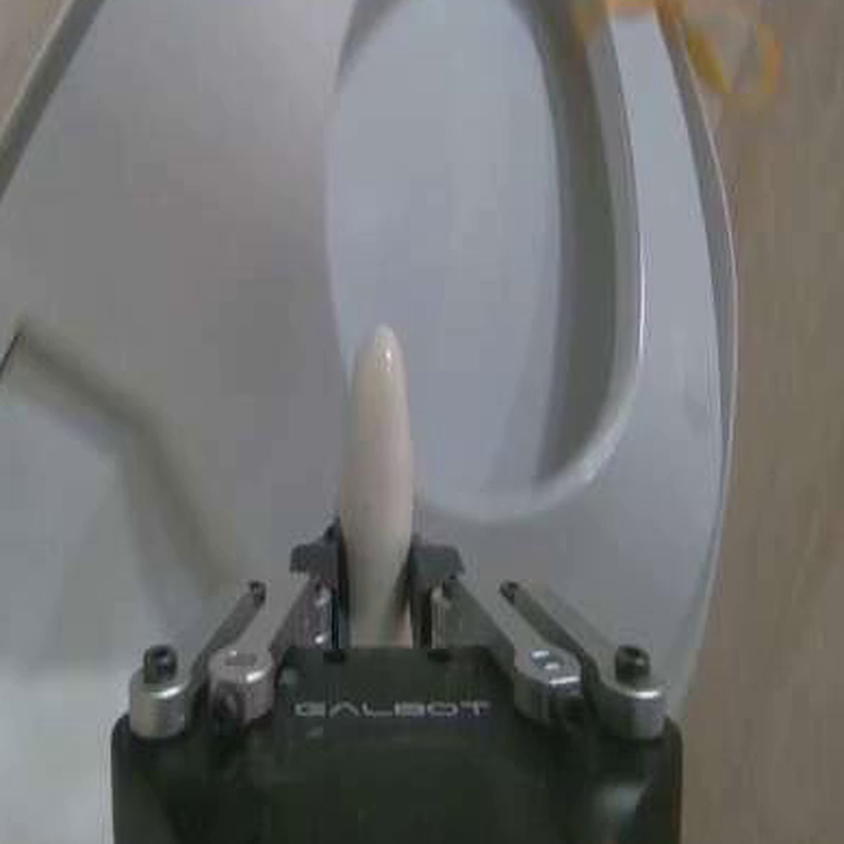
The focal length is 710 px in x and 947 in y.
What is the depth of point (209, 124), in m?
0.28
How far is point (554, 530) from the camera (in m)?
0.36
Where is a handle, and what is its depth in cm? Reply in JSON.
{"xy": [380, 445], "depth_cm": 19.3}
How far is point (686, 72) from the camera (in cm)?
50.8
